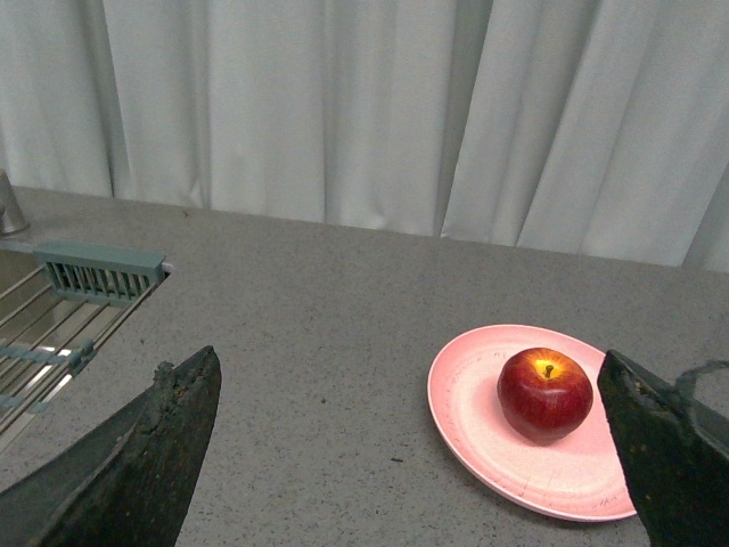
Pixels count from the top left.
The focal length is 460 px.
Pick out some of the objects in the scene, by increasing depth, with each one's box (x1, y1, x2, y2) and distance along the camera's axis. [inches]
1. red apple: [497, 348, 593, 444]; 15.2 in
2. pink plate: [428, 325, 636, 522]; 20.2 in
3. white curtain: [0, 0, 729, 271]; 24.7 in
4. metal dish rack: [0, 242, 165, 451]; 26.2 in

